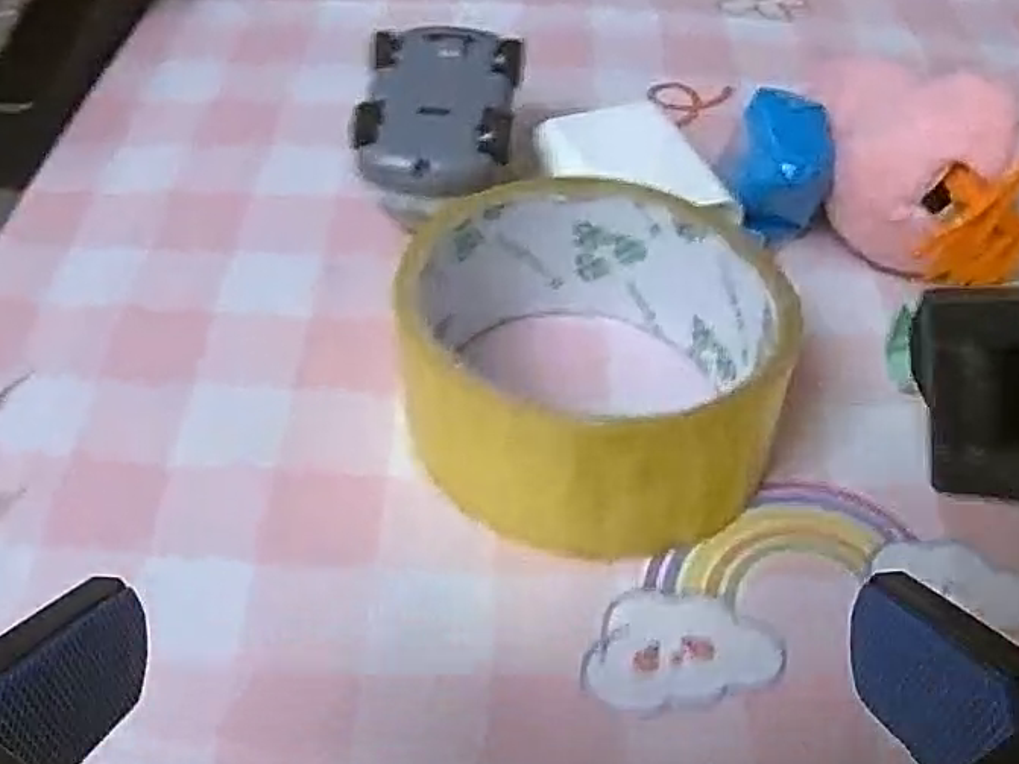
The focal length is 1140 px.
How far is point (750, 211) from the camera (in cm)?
31.8
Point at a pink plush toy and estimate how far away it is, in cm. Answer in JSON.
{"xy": [898, 125], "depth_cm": 30.0}
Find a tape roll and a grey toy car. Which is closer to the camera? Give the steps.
Tape roll: at (594, 488), depth: about 23.7 cm
Grey toy car: at (435, 132), depth: about 30.5 cm
Compare the depths: 23.7 < 30.5
Closer: tape roll
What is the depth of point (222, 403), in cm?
28.5
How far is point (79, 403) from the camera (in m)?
0.283
